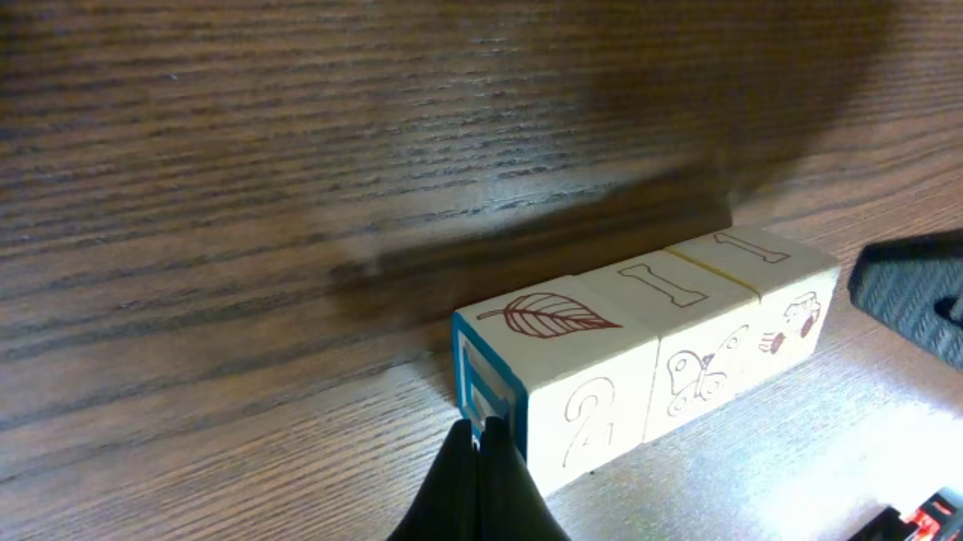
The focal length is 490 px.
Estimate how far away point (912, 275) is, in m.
0.116
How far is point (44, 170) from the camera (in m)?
0.064
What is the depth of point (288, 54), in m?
0.073
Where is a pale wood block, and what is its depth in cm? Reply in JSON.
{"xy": [552, 350], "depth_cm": 9.0}
